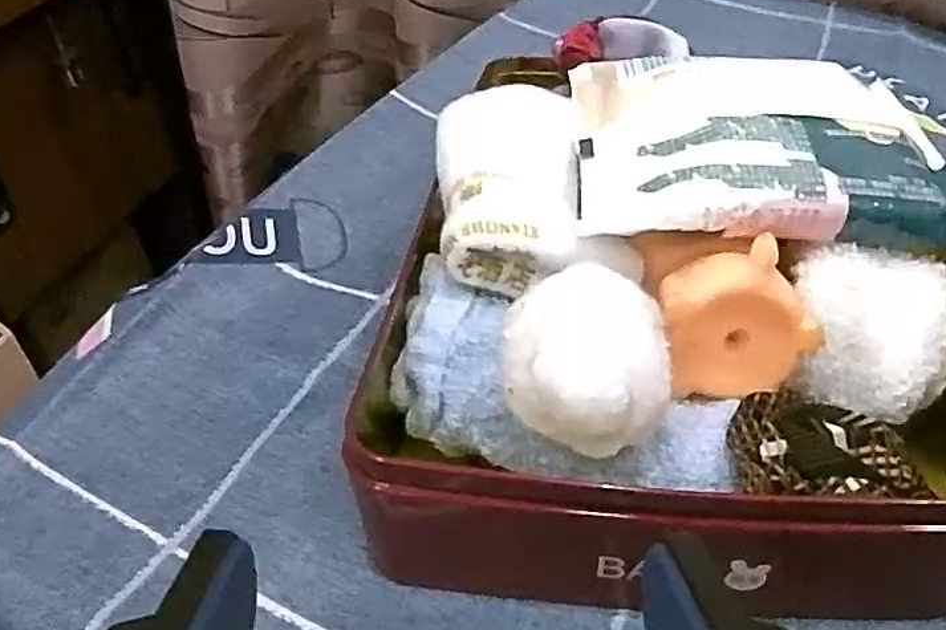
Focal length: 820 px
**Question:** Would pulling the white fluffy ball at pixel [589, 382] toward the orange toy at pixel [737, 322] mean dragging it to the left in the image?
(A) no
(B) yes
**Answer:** (A) no

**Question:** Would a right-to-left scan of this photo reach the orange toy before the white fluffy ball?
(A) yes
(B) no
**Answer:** (A) yes

